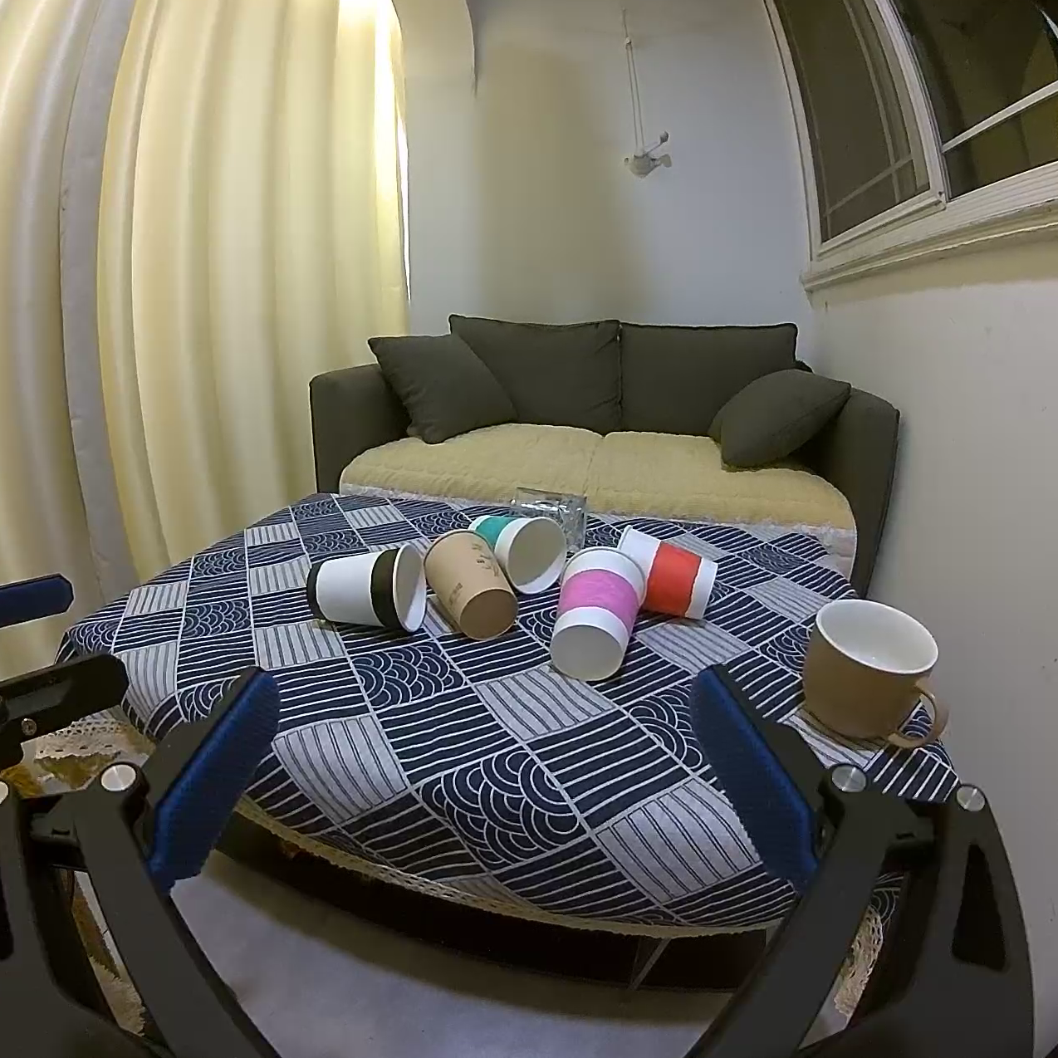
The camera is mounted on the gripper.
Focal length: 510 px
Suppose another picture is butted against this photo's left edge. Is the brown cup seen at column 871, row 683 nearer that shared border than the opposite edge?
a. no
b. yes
a.

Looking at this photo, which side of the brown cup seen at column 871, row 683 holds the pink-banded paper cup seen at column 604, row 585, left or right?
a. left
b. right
a.

